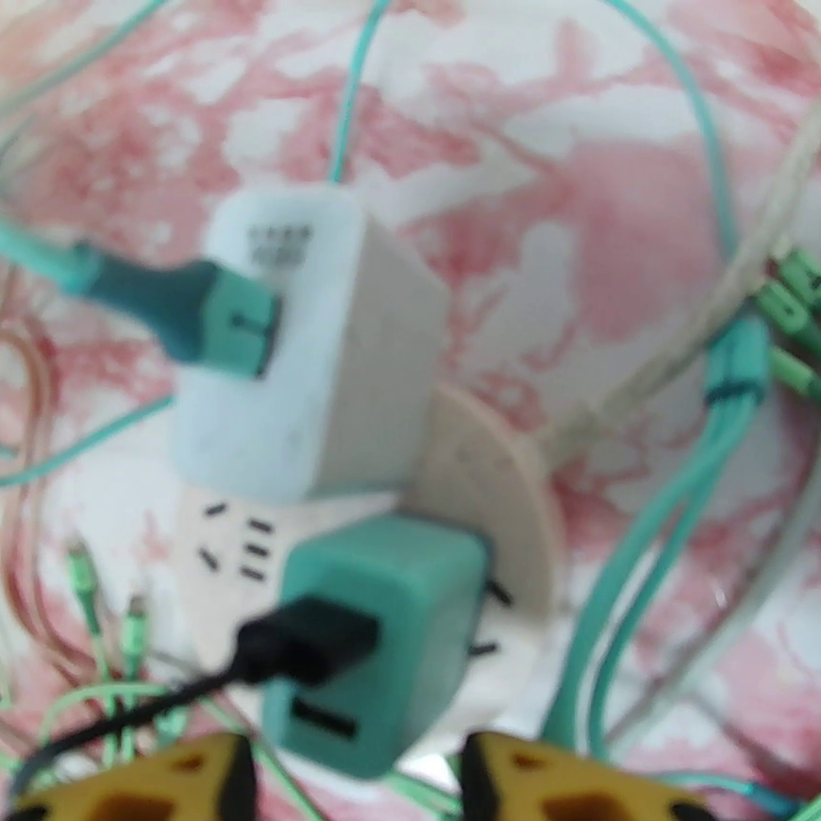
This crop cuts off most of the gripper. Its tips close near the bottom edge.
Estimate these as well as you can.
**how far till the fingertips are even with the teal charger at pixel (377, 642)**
0.4 in

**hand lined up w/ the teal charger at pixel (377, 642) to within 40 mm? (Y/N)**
Y

